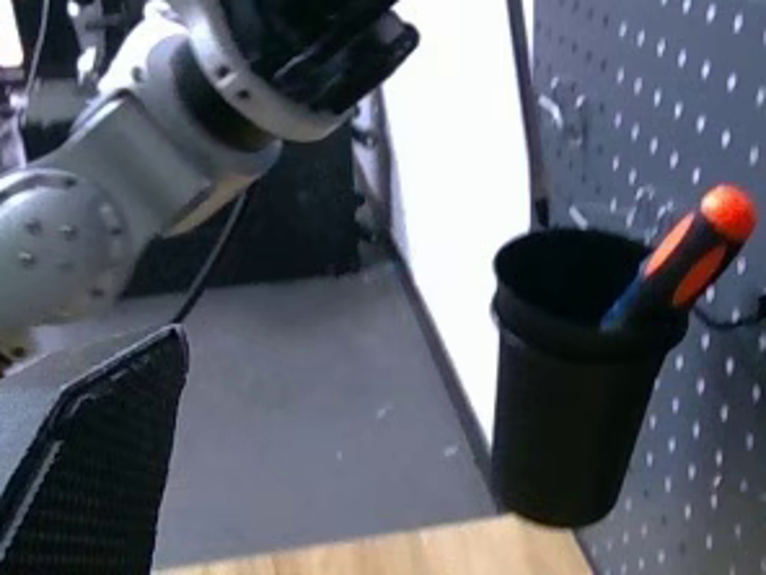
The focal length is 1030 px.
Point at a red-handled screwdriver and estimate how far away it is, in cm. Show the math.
Pixel: (712, 231)
Edges: (629, 325), (746, 197)
Apparent size = sqrt((746 - 629)^2 + (325 - 197)^2) = 173 px
Physical size: about 6.7 cm
Depth = focal length * physical size / apparent size = 1030 * 6.7 / 173 = 39.9 cm
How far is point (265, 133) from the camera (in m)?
0.366
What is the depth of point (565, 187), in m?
0.634
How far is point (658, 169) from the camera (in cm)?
49.4
